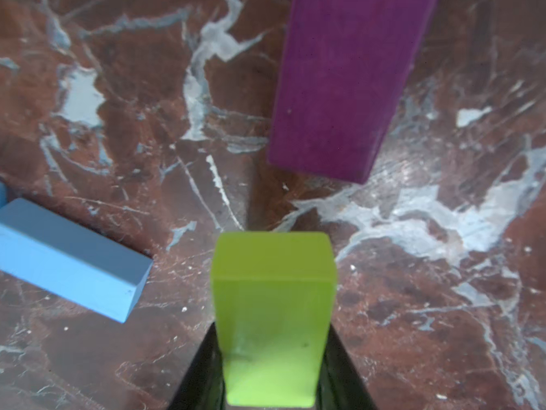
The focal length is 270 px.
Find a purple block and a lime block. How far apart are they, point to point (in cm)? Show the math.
Purple block: pixel (348, 56), depth ≈ 6.1 cm
Lime block: pixel (272, 293), depth ≈ 6.4 cm
Gap in the image plane ≈ 5.3 cm
Depth gap = 6.4 - 6.1 = 0.3 cm
Distance = √(gap in the image plane² + depth gap²) = √(5.3² + 0.3²) = 5.3 cm
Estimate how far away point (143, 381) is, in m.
0.18
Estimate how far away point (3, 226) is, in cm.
10.3
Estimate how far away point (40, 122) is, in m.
0.10
